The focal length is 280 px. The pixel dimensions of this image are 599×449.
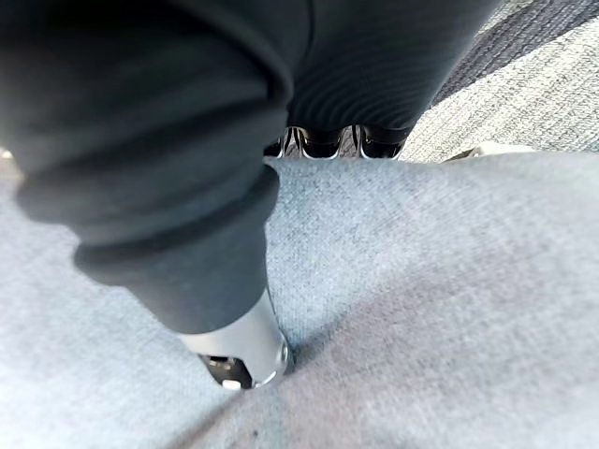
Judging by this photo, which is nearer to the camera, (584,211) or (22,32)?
(22,32)

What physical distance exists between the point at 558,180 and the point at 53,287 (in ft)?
0.503

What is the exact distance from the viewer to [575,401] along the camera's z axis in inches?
2.62

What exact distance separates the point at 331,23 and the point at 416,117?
71mm

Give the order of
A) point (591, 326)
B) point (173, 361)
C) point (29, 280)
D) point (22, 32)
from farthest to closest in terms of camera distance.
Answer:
point (173, 361) → point (29, 280) → point (591, 326) → point (22, 32)

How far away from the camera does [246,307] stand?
75 mm

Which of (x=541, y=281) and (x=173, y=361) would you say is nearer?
(x=541, y=281)

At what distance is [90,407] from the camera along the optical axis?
0.370ft

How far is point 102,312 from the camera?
3.72 inches

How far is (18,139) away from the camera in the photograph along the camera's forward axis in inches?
1.59

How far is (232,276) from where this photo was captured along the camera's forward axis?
0.062 metres

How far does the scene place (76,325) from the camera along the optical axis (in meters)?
0.092

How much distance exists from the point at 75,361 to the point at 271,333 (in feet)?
0.227

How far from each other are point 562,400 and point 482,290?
0.104ft

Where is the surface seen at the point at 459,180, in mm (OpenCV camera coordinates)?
(51, -17, 86)

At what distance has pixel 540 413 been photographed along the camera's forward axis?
0.083m

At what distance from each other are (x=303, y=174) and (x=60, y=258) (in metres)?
0.076

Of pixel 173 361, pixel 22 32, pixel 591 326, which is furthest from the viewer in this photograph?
pixel 173 361

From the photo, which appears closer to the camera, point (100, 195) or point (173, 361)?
point (100, 195)

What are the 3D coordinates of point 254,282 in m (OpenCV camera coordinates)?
(-0.010, 0.012, 0.071)

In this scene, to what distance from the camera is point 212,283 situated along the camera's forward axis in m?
0.060

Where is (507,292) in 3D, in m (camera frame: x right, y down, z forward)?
(0.054, 0.014, 0.070)

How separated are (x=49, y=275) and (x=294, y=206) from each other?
0.250ft
